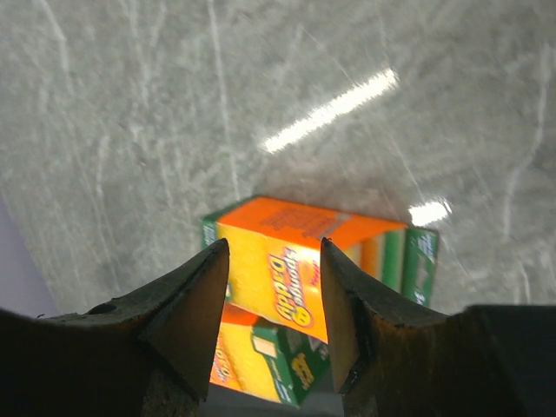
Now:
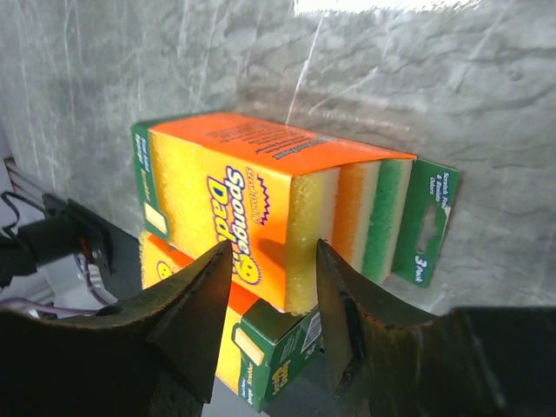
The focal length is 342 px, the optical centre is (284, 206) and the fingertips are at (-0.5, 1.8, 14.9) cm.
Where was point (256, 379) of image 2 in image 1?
[281, 371]
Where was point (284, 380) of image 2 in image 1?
[309, 375]
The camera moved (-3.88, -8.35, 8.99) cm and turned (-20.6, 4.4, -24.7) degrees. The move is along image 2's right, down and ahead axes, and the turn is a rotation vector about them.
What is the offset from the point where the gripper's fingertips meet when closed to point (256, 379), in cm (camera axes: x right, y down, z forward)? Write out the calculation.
Same point in image 1: (281, 371)
Lens distortion: small
Without the rotation = (281, 371) rotated by (20.6, -4.4, 24.7) degrees = (218, 221)
Shift in y = 221 - 379 = -158 px
Pixels from centre = 221 - 206 = 15 px
Depth = (focal length × move down - pixels from centre × move ahead) / shift = (342 × (-8.35) - 15 × 8.99) / (-158) = (-2855.7 - 134.85) / (-158) = -2990.55 / (-158) = 18.9 cm
Right of the camera = (x - centre x) × depth / focal length = (256 - 284) × 18.9 / 342 = -1.5 cm
Down from the camera = (y - centre y) × depth / focal length = (379 - 206) × 18.9 / 342 = 9.6 cm
From the fingertips = (right, down, depth) - fingertips = (-1.5, 9.6, 18.9) - (-0.5, 1.8, 14.9) = (-1.0, 7.8, 4.0) cm
Would closing now pinch that exact spot? no
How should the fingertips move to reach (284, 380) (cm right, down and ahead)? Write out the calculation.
Same point in image 1: (309, 375)
Lens distortion: small
Without the rotation = (309, 375) rotated by (20.6, -4.4, 24.7) degrees = (241, 234)
Shift in y = 234 - 380 = -146 px
Pixels from centre = 234 - 206 = 28 px
Depth = (focal length × move down - pixels from centre × move ahead) / shift = (342 × (-8.35) - 28 × 8.99) / (-146) = (-2855.7 - 251.72) / (-146) = -3107.42 / (-146) = 21.3 cm
Right of the camera = (x - centre x) × depth / focal length = (284 - 284) × 21.3 / 342 = 0.0 cm
Down from the camera = (y - centre y) × depth / focal length = (380 - 206) × 21.3 / 342 = 10.8 cm
From the fingertips = (right, down, depth) - fingertips = (0.0, 10.8, 21.3) - (-0.5, 1.8, 14.9) = (0.5, 9.0, 6.4) cm
Would closing now pinch that exact spot? no
